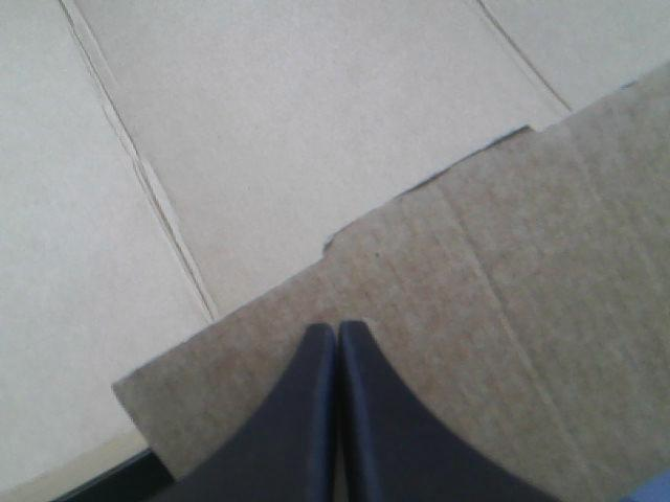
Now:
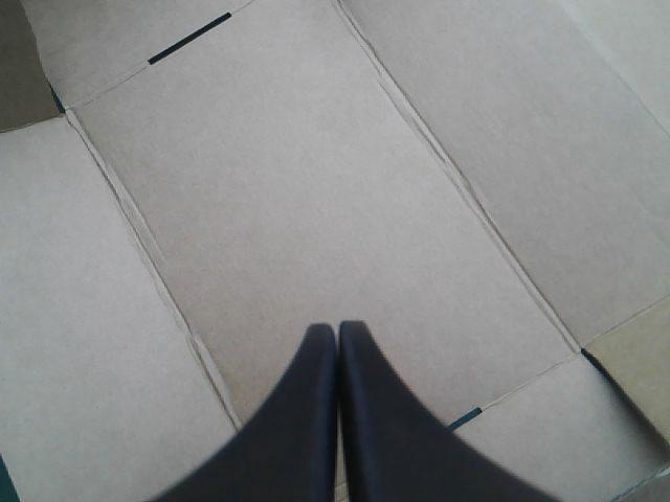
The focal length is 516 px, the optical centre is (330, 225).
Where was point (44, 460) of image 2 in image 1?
out of view
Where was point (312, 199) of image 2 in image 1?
[277, 52]
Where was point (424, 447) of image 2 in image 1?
on the gripper
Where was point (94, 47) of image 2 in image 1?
out of view
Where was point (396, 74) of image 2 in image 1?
out of view
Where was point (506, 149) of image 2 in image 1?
out of view
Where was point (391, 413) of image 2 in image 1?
on the gripper
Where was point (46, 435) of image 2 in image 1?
out of view
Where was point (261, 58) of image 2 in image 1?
out of view
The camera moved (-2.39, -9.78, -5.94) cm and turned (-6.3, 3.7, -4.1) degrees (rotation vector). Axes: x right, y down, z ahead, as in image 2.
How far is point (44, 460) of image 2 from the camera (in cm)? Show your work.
Match in image 1: out of view, so can't triangulate
Estimated depth ≈ 28.6 cm
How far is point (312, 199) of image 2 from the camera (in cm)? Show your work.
Match in image 1: (277, 52)
Lens distortion: small
With the camera's turn undone = (277, 52) rotated by (6.3, -3.7, 4.1) degrees = (255, -20)
Parallax in y = -20 - 199 = -219 px
Pixels from centre = -20 - 225 = -245 px
Depth = (focal length × move down - pixels from centre × move ahead) / parallax = (516 × (-9.78) - (-245) × (-5.94)) / (-219) = (-5046.48 - 1455.3) / (-219) = -6501.78 / (-219) = 29.7 cm
